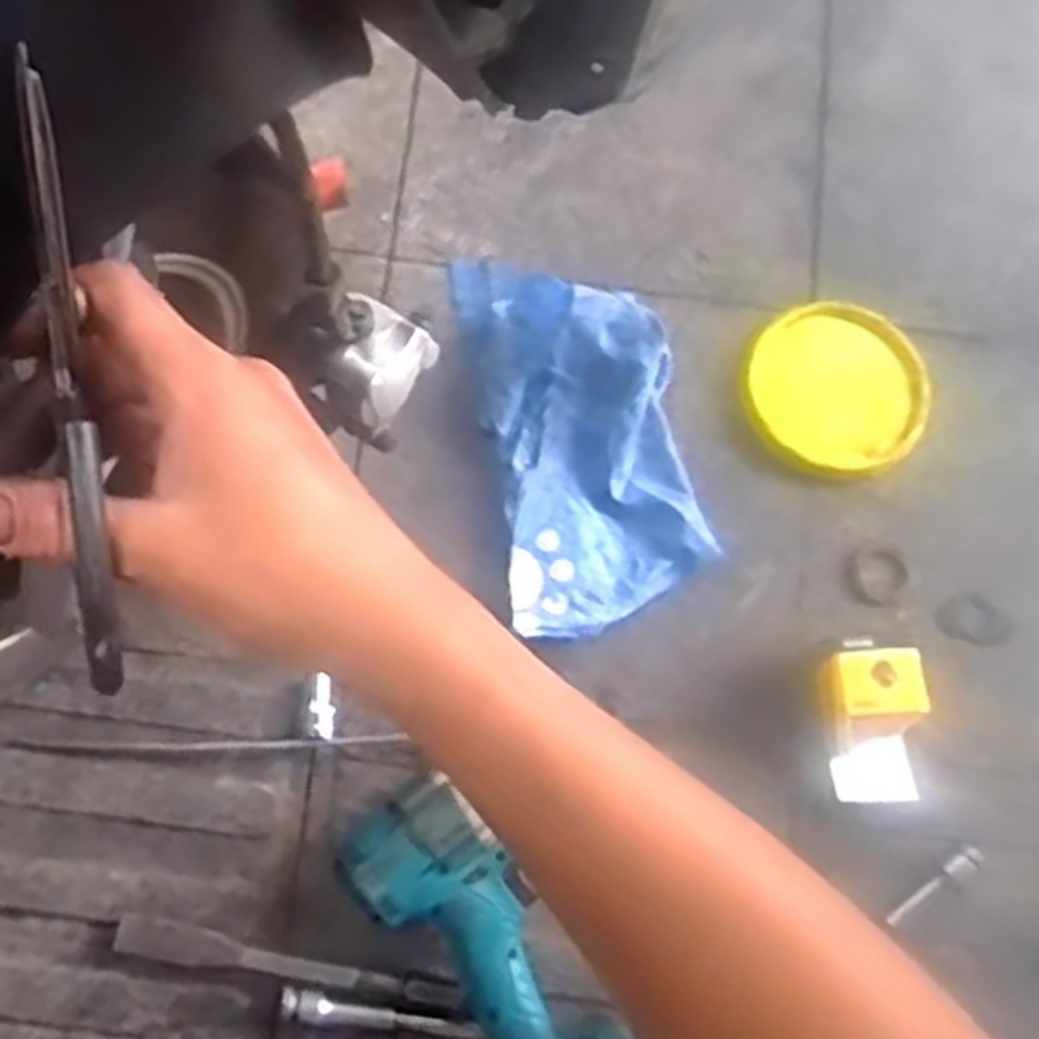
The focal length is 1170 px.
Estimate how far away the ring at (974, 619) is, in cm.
76.9
